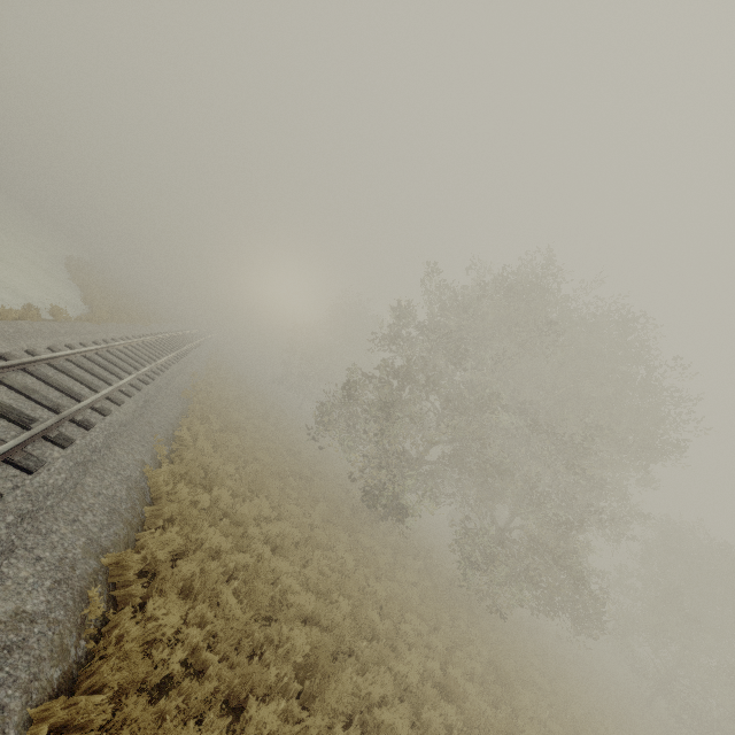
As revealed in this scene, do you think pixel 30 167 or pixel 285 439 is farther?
pixel 30 167

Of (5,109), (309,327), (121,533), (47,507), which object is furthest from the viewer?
(5,109)

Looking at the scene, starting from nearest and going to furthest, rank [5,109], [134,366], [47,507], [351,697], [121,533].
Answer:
[47,507], [121,533], [351,697], [134,366], [5,109]

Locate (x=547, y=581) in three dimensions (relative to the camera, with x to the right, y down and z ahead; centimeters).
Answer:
(765, 911, 1563)

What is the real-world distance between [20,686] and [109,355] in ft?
41.8

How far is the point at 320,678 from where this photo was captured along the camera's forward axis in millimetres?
5961

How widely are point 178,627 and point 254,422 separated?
1693 cm

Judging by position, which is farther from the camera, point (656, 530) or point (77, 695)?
point (656, 530)

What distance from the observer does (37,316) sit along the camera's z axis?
13352 mm

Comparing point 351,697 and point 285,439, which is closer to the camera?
point 351,697

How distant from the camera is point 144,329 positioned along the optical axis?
25250mm

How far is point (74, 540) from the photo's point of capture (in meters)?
5.19

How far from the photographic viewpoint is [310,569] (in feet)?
31.6

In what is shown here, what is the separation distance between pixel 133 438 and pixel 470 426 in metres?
13.5

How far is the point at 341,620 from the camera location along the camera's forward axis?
8.20 m

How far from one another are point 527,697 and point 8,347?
17553 millimetres

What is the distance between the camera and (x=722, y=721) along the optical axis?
19859 mm

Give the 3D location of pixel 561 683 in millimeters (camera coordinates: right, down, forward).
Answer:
(7882, 12887, 14969)

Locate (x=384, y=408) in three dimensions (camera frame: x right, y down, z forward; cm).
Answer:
(77, 189, 1702)

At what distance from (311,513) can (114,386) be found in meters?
8.07
